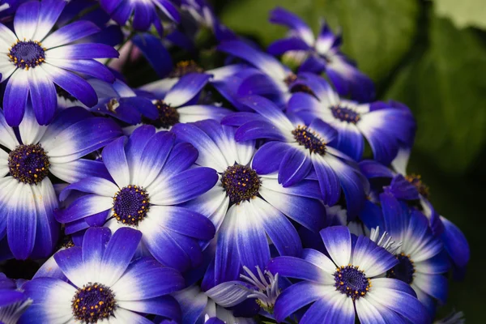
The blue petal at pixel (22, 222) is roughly 9 millimetres across.
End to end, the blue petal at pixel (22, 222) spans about 22 millimetres.
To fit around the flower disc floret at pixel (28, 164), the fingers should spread 13 millimetres.
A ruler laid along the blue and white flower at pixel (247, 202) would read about 49 millimetres.
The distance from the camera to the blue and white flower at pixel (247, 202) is 274 millimetres.
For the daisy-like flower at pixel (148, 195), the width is 43 millimetres.
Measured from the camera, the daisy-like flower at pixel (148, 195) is 270 millimetres away.
